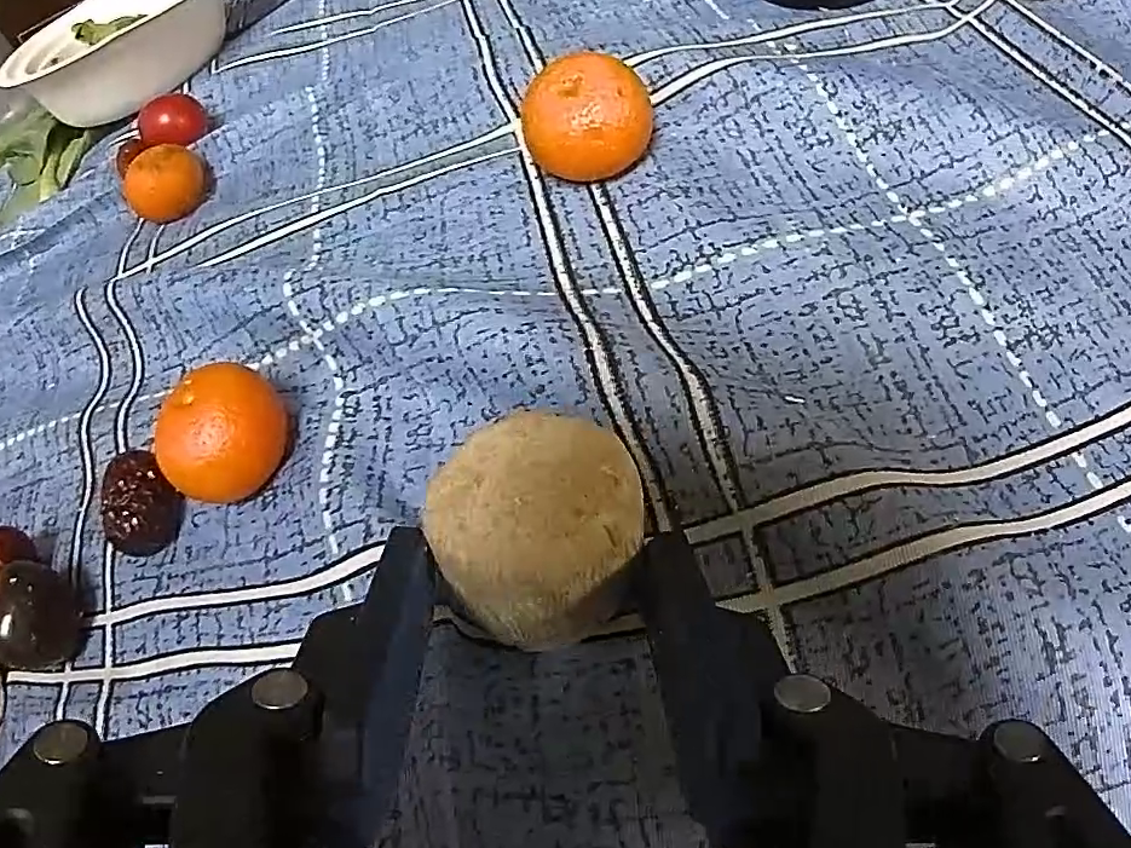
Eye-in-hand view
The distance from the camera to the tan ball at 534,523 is 10.9 centimetres.
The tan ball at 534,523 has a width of 3.4 centimetres.
